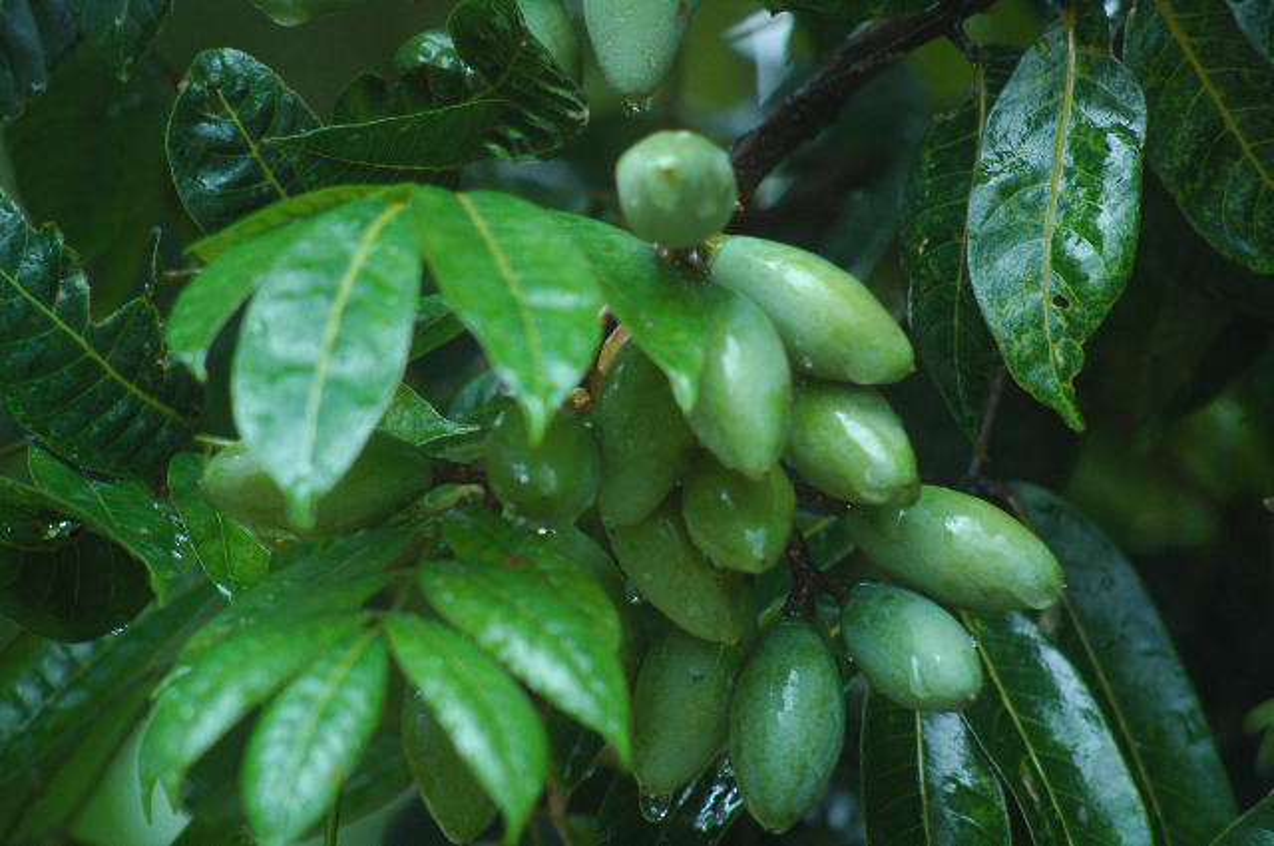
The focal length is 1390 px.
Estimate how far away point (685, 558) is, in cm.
19.9
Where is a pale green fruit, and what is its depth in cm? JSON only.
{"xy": [960, 552], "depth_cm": 20.4}
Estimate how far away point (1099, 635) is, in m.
0.315
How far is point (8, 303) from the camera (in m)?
0.232
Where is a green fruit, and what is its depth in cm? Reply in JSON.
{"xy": [337, 506], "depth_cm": 19.7}
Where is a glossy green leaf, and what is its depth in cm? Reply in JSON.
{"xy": [948, 249], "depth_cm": 24.4}
